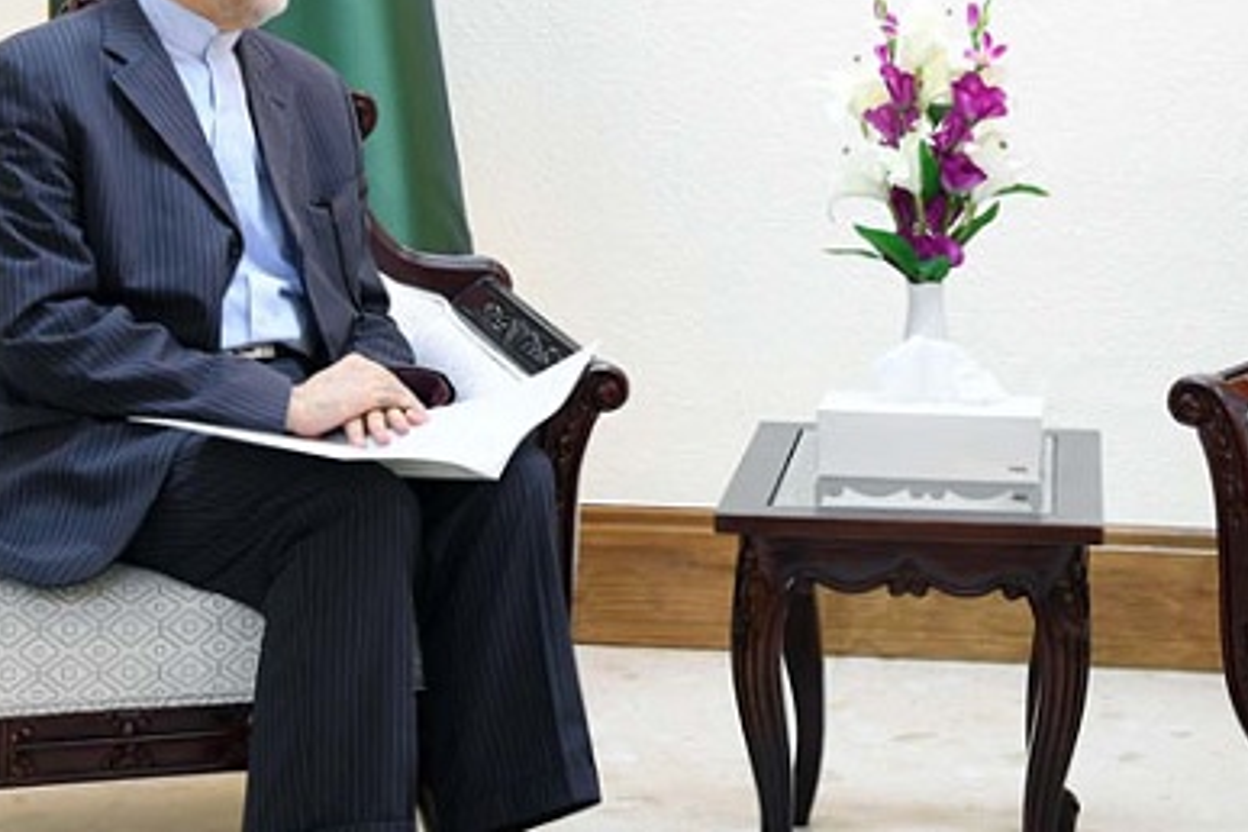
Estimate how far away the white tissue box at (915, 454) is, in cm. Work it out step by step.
Edges: (814, 451), (1046, 455)
Real size ≈ 28.3 cm
Apparent size = √((1046 - 814)² + (455 - 451)²) = 232 px
Focal length ≈ 2630 px
Depth = focal length × real size / apparent size = 2630 × 28.3 / 232 = 320.8 cm
